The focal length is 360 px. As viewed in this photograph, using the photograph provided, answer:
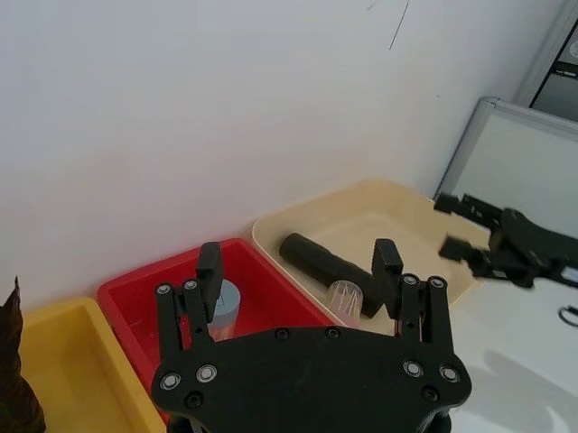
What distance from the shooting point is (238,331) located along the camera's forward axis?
16.31 inches

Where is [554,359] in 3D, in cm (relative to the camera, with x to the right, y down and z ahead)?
(37.5, 19.9, 49.4)

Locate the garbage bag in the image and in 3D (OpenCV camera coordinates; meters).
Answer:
(319, 262), at (0.045, 0.064, 0.514)

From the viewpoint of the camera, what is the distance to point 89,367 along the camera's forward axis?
346 mm

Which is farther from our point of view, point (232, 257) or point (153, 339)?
point (232, 257)

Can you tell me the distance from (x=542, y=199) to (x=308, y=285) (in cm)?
62.3

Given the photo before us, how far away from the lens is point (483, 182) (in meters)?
0.862

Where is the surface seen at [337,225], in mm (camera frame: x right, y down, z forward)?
(90, 13, 655)

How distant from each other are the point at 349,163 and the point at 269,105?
0.231 metres

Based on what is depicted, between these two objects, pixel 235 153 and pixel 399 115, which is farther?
pixel 399 115

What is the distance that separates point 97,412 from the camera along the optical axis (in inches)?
12.46

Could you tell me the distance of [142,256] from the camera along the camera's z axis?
39.4cm

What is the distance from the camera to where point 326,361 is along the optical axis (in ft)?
0.344

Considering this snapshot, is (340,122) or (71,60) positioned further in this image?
(340,122)

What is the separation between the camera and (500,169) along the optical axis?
0.828m

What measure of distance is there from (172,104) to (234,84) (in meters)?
0.068

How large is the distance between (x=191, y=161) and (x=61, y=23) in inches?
6.41

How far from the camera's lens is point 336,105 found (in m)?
0.488
